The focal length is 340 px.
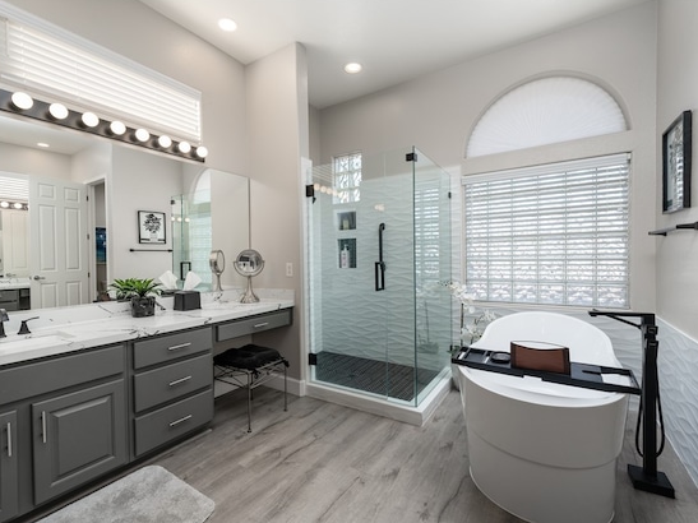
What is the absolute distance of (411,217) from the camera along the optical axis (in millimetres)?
2631

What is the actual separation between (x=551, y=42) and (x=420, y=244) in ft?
6.92

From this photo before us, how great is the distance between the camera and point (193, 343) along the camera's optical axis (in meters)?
2.17

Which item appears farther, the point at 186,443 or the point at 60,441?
the point at 186,443

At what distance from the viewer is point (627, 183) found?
2.74 meters

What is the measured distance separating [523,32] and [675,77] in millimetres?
1184

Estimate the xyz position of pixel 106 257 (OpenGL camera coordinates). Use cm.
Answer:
(-170, 3, -229)

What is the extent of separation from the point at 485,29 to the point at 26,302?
3.88 meters

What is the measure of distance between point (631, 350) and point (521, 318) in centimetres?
99

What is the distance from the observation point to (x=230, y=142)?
3152 mm

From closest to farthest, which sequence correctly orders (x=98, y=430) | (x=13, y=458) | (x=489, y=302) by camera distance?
(x=13, y=458)
(x=98, y=430)
(x=489, y=302)

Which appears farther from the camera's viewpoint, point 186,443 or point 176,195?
point 176,195

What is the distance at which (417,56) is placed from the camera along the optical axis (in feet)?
10.6

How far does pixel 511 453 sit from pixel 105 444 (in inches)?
82.0

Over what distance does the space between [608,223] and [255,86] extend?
10.9ft

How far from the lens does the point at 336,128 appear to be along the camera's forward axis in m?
4.21

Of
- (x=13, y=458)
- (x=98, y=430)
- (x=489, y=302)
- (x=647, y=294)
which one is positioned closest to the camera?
(x=13, y=458)

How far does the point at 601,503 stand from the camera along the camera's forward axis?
5.12 ft

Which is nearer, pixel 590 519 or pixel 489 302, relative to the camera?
pixel 590 519

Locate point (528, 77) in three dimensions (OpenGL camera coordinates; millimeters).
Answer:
(1600, 1647, -3074)

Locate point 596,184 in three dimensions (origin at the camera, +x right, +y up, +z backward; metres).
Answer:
(2.03, 0.64, -2.85)

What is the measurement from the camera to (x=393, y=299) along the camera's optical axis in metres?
2.81

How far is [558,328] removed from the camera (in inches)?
96.6
